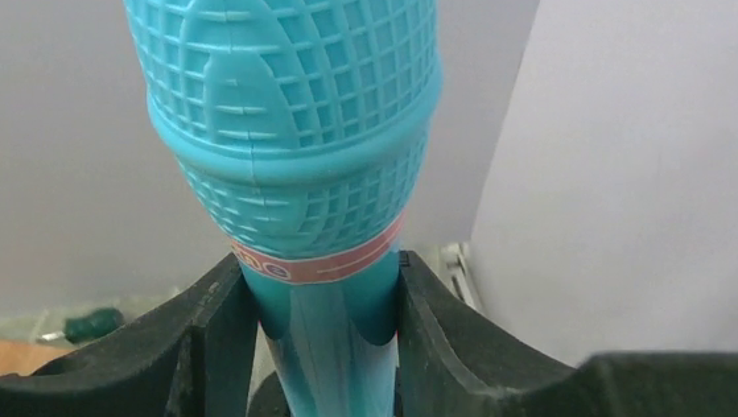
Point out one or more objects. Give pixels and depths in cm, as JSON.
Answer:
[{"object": "turquoise plastic microphone", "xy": [279, 45], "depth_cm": 6.9}]

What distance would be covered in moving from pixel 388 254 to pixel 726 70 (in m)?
0.28

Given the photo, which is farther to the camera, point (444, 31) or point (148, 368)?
point (444, 31)

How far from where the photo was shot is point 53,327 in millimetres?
642

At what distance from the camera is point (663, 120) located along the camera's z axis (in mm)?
361

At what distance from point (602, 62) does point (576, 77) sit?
3.6cm

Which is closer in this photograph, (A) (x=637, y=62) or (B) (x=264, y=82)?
(B) (x=264, y=82)

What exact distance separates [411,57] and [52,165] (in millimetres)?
515

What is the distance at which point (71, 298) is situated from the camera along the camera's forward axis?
65.5cm

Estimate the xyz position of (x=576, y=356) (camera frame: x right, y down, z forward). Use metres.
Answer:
(0.184, 0.132, 0.520)

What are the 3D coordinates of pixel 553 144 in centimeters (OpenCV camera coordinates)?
(15.8, -5.5, 49.5)

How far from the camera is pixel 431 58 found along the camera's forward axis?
0.09 metres

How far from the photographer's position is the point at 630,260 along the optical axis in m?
0.42

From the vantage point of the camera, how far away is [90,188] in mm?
533

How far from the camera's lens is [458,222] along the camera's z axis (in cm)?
71.4

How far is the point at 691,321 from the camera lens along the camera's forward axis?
0.37m

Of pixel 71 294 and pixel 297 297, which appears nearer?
pixel 297 297

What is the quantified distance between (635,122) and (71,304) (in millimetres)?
620
